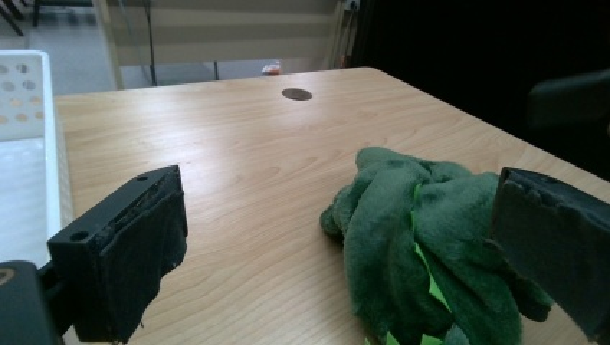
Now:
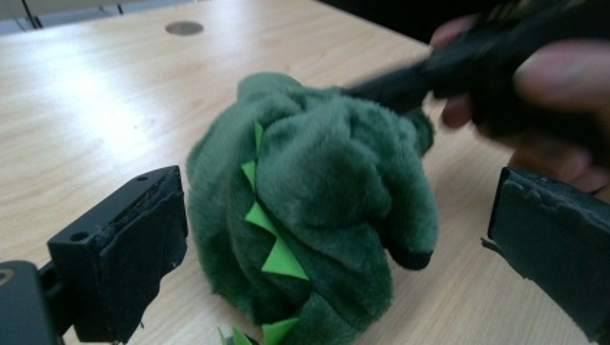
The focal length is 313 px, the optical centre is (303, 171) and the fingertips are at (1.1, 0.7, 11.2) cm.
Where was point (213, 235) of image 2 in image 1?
[369, 263]
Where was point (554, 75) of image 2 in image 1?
out of view
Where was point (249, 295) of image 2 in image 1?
[390, 320]
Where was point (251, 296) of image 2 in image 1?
[391, 321]
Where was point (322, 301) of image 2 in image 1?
[462, 333]
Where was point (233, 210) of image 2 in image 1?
[397, 244]
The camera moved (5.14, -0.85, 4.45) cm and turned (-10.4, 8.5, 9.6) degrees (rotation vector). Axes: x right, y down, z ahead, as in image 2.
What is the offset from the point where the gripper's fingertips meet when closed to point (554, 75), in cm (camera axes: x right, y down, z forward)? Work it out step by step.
In image 1: out of view, so can't triangulate
Depth ≈ 11.4 cm
Right of the camera ≈ 9.3 cm
Down from the camera ≈ -3.6 cm
From the fingertips = (right, down, depth) − fingertips = (9.3, -3.6, 11.4) − (1.1, 0.7, 11.2) = (8.2, -4.3, 0.2) cm
Between the fingers? no
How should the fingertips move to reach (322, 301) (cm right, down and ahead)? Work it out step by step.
In image 1: (462, 333)
Lens distortion: small
Corrected for the turn = (462, 333) rotated by (10.4, -8.5, -9.6) degrees = (416, 238)
Shift in x = 416 − 322 = 94 px
Pixels from centre = 416 − 303 = 113 px
Depth = (focal length × move right − pixels from centre × move ahead) ÷ shift = (313 × 5.14 − 113 × 4.45) ÷ 94 = (1608.82 − 502.85) ÷ 94 = 1105.97 ÷ 94 = 11.8 cm
Right of the camera = (x − centre x) × depth ÷ focal length = (322 − 303) × 11.8 ÷ 313 = 0.7 cm
Down from the camera = (y − centre y) × depth ÷ focal length = (301 − 171) × 11.8 ÷ 313 = 4.9 cm
From the fingertips = (right, down, depth) − fingertips = (0.7, 4.9, 11.8) − (1.1, 0.7, 11.2) = (-0.4, 4.2, 0.6) cm
Between the fingers? no
